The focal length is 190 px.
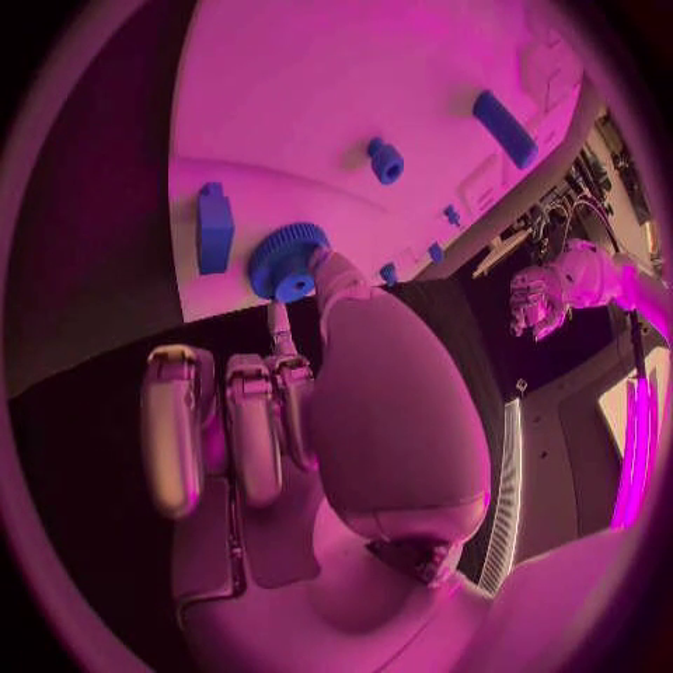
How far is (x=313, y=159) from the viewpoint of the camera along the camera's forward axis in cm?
6.1

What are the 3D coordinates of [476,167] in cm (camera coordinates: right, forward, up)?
(13.4, 11.6, 12.5)

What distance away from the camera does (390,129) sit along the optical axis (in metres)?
0.061

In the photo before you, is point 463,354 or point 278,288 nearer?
point 278,288

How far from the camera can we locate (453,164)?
101 millimetres

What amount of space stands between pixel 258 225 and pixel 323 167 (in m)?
0.043

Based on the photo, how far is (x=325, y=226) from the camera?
0.382ft

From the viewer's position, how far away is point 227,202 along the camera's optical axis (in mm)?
62

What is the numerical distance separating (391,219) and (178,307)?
17.5 cm

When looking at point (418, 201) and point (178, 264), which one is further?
point (418, 201)

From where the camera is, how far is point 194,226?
0.068 meters

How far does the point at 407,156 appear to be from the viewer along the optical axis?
0.079m

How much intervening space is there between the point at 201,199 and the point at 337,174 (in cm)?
5.9

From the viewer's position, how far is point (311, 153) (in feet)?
0.194

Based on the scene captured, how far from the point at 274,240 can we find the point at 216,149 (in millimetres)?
60

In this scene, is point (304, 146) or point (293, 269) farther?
point (293, 269)

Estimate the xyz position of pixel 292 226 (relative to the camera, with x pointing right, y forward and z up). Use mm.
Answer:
(-23, 103, 52)
